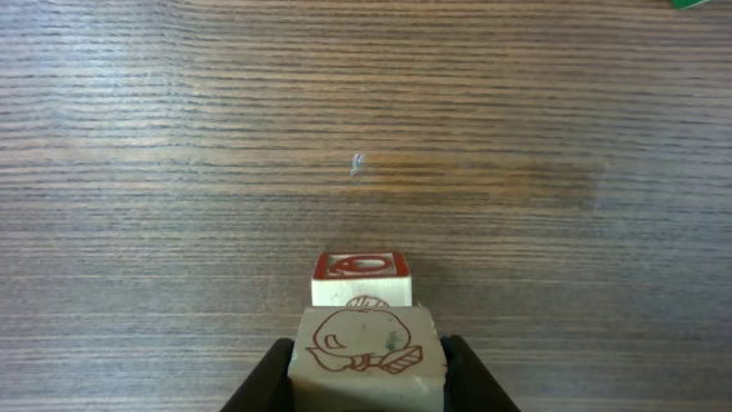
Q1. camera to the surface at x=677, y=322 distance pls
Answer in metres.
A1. 0.157 metres.

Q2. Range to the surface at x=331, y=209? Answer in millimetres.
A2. 150 millimetres.

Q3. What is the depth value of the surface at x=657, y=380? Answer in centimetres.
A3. 16.1 centimetres.

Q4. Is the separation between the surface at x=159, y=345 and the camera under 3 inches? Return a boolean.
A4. False

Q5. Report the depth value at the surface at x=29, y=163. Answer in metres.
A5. 0.146 metres.

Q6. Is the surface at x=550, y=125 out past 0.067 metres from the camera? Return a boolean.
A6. True

